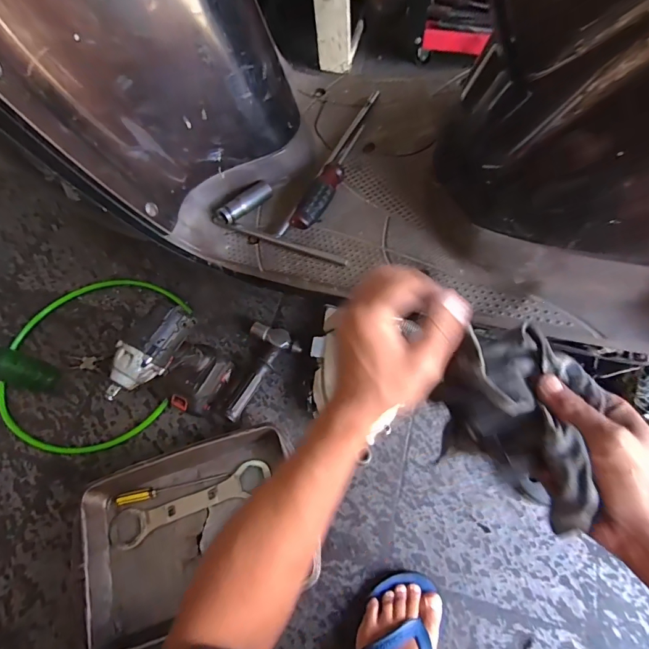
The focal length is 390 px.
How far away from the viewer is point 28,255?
2.816 feet

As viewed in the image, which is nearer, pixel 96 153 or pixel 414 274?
pixel 414 274

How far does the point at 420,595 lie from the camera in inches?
21.60

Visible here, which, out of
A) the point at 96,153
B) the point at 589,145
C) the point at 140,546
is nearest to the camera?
the point at 589,145

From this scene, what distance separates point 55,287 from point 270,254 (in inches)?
23.82

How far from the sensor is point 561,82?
1.016 ft

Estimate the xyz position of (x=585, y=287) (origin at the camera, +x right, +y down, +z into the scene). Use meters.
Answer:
(0.231, -0.033, 0.345)

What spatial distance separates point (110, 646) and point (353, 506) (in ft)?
1.308

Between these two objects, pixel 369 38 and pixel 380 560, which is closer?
pixel 380 560

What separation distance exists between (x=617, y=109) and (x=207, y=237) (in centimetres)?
44.1

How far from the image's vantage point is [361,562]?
59.4cm

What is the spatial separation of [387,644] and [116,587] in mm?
411

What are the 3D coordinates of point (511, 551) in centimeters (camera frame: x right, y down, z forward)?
(27.9, 33.9, 58.2)

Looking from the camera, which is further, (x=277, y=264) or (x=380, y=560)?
(x=380, y=560)

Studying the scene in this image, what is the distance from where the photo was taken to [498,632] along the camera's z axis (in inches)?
21.48

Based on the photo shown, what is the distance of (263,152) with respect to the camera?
1.636ft

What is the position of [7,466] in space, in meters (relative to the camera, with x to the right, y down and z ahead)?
(-0.555, 0.249, 0.682)

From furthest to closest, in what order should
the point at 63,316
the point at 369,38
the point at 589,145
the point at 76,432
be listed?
the point at 369,38
the point at 63,316
the point at 76,432
the point at 589,145

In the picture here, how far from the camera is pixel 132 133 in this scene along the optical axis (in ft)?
1.360

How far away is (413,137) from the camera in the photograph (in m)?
0.533

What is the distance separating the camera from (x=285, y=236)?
19.43 inches

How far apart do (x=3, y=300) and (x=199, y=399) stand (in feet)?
1.743

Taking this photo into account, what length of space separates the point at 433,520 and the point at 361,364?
442 mm
